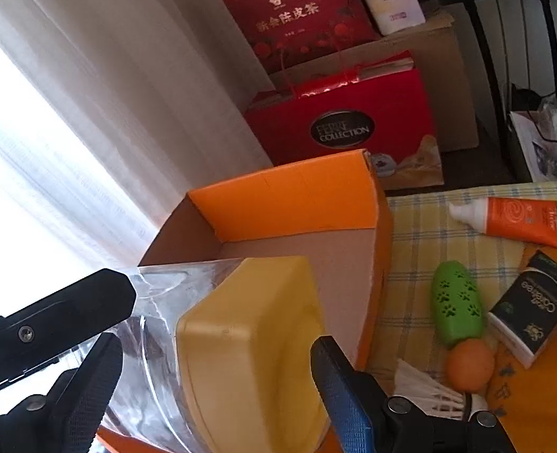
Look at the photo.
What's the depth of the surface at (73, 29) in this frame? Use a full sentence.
The surface at (73, 29) is at a depth of 28.3 centimeters.
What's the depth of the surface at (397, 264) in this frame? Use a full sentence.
The surface at (397, 264) is at a depth of 30.1 centimeters.
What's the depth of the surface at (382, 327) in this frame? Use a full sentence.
The surface at (382, 327) is at a depth of 26.4 centimeters.
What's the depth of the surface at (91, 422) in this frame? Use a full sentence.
The surface at (91, 422) is at a depth of 6.8 centimeters.
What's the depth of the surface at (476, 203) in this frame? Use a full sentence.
The surface at (476, 203) is at a depth of 26.2 centimeters.
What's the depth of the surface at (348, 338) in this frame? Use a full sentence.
The surface at (348, 338) is at a depth of 26.8 centimeters.
